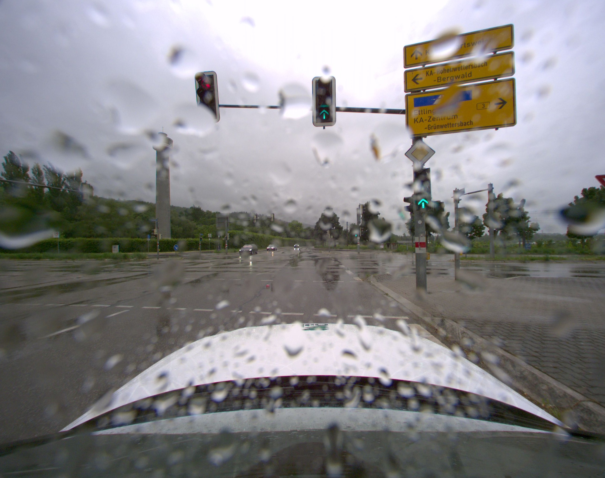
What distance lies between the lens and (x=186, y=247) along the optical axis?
1842 inches

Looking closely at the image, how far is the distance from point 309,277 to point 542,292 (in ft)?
24.2

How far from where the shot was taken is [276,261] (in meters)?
17.9

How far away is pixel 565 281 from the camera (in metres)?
7.85

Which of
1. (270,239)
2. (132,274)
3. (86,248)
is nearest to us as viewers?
(132,274)

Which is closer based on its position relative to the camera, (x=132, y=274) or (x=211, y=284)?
(x=211, y=284)

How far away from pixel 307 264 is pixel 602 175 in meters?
12.6

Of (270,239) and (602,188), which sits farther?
(270,239)

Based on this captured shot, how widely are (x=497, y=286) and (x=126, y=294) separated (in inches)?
463

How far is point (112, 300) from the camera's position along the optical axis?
20.3ft

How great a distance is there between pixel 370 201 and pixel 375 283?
124 feet

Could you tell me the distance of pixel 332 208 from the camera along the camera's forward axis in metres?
53.7

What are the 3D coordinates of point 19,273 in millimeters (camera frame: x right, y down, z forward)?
(-16787, 2064, 13230)

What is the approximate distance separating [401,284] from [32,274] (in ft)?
62.3

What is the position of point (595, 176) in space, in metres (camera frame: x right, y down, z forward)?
(7.18, -1.50, 5.64)

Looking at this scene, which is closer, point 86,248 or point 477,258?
point 477,258

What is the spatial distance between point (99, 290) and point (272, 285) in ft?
19.5

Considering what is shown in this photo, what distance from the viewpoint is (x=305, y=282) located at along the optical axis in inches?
334

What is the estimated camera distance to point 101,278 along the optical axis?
35.1 feet

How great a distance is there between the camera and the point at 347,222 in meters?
63.2

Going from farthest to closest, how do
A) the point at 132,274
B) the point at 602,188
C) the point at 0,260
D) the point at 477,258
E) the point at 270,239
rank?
the point at 270,239 → the point at 0,260 → the point at 477,258 → the point at 132,274 → the point at 602,188

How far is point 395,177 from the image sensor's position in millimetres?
6748

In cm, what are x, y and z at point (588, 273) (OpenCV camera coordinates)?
(1263, 158, 1016)
